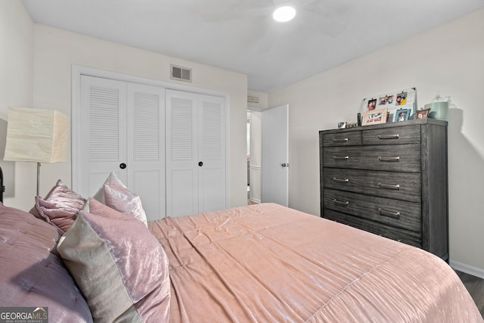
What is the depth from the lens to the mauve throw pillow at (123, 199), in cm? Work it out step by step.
Edge pixels: (98, 189), (147, 224)
Actual size across the view: about 33.7 cm
Size in the image = sqrt((147 - 98)^2 + (224 - 189)^2) = 60 px
Focal length: about 210 px
Distance from the camera = focal length * actual size / size in the image = 210 * 33.7 / 60 = 118.0 cm
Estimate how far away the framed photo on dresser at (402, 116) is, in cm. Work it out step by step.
Edge pixels: (395, 115), (410, 115)
Actual size across the view: about 16.7 cm
Size in the image = 410 - 395 = 15 px
Distance from the camera = focal length * actual size / size in the image = 210 * 16.7 / 15 = 233.8 cm
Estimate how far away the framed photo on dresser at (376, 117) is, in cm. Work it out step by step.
Edge pixels: (362, 118), (387, 115)
Actual size across the view: about 31.0 cm
Size in the image = sqrt((387 - 362)^2 + (118 - 115)^2) = 25 px
Distance from the camera = focal length * actual size / size in the image = 210 * 31.0 / 25 = 260.4 cm
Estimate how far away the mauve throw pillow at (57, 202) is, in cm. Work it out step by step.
Edge pixels: (35, 196), (74, 220)
Actual size across the view: about 22.3 cm
Size in the image = sqrt((74 - 35)^2 + (220 - 196)^2) = 46 px
Distance from the camera = focal length * actual size / size in the image = 210 * 22.3 / 46 = 101.8 cm
